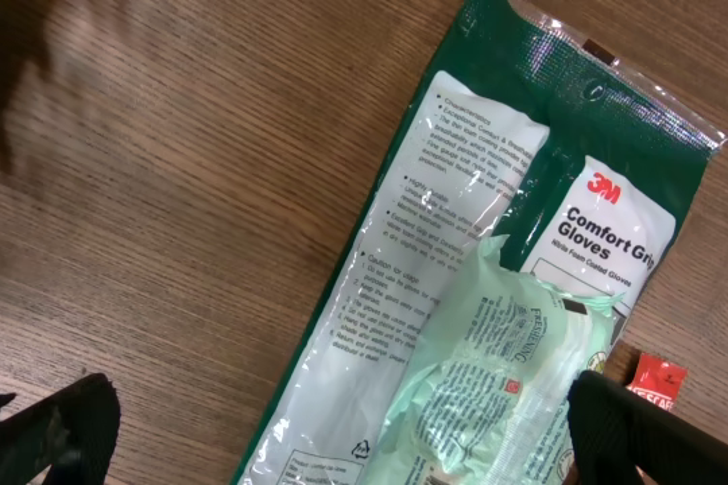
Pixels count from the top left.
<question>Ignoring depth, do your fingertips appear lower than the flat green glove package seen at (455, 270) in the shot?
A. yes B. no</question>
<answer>A</answer>
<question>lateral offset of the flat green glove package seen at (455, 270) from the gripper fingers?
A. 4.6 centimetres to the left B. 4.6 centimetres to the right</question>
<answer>B</answer>
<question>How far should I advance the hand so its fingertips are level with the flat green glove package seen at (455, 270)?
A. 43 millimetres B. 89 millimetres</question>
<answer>B</answer>
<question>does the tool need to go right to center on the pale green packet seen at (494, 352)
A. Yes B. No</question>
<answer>A</answer>
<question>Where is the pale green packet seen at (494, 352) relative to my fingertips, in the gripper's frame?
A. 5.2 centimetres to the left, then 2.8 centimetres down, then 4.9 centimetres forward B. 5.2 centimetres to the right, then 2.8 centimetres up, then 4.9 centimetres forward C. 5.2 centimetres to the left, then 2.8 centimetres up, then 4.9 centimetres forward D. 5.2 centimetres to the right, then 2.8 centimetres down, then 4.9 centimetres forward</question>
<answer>D</answer>
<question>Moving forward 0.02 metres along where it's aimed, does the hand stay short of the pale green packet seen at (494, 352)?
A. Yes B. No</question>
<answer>A</answer>
